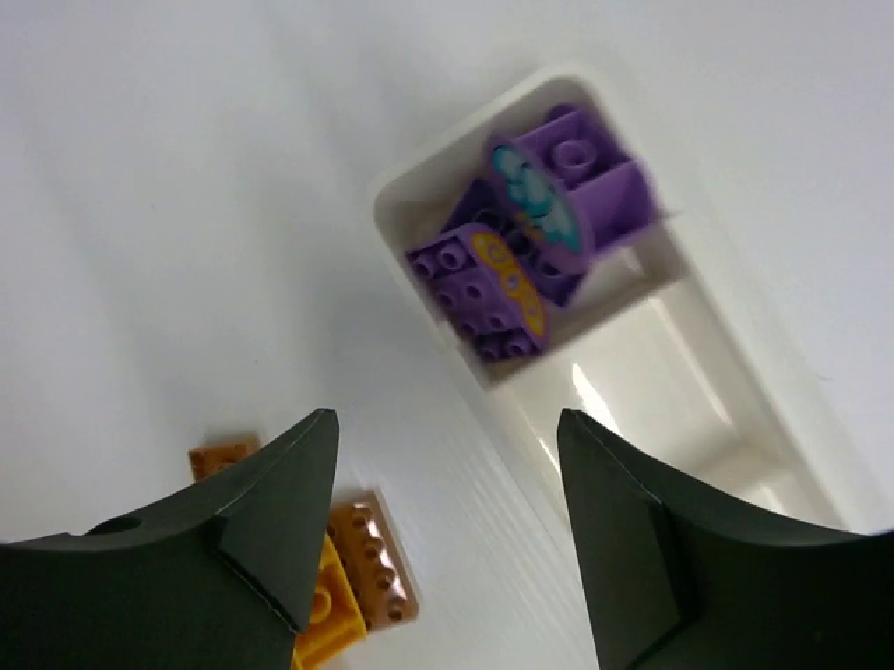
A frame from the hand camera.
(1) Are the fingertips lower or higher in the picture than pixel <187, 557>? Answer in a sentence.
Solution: In the picture, the fingertips appear higher than pixel <187, 557>.
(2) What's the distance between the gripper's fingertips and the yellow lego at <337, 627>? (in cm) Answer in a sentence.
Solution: The Euclidean distance from the gripper fingertips to the yellow lego at <337, 627> is 14.7 centimeters.
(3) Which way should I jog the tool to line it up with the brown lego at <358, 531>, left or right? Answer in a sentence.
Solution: Relative to my fingers, the brown lego at <358, 531> is on my left.
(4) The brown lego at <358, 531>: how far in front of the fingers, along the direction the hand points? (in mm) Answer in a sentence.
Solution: Along the tool axis, the brown lego at <358, 531> sits beyond the tool tip by 22 millimeters.
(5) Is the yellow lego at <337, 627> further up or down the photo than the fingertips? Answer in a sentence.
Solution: The yellow lego at <337, 627> is further down in the photo.
